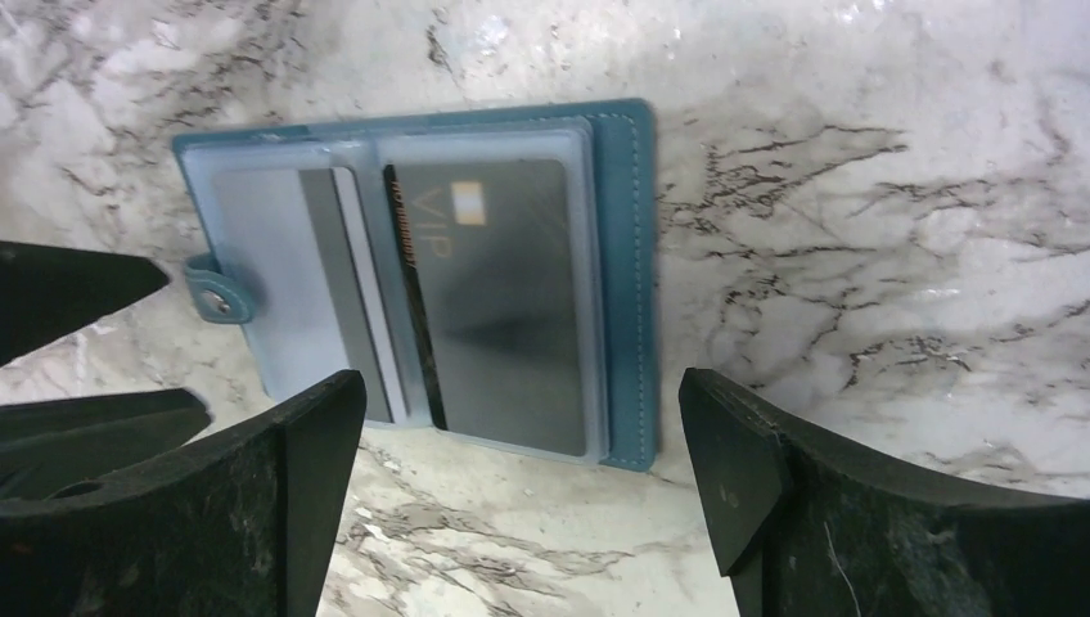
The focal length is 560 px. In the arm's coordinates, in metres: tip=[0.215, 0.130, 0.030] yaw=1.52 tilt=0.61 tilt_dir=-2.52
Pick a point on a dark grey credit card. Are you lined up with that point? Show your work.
Dark grey credit card: pixel (508, 296)
Where the gripper would land if it went straight down: (538, 364)
Offset right in the picture ≈ -0.009 m
Offset up in the picture ≈ 0.020 m
Picture right, in the arm's axes = (cos(yaw), sin(yaw)) = (cos(1.52), sin(1.52)) = (0.051, 0.999)
Picture up, in the arm's axes = (-sin(yaw), cos(yaw)) = (-0.999, 0.051)
Move = offset right × picture right + offset up × picture up = -0.009 × (0.051, 0.999) + 0.020 × (-0.999, 0.051) = (-0.020, -0.008) m
Goal = tip + move = (0.215, 0.130) + (-0.020, -0.008) = (0.195, 0.122) m
Distance to move = √((-0.020)² + (-0.008)²) = 0.022 m
Lined up (within 0.02 m)? 0.022 ≥ 0.02, so no
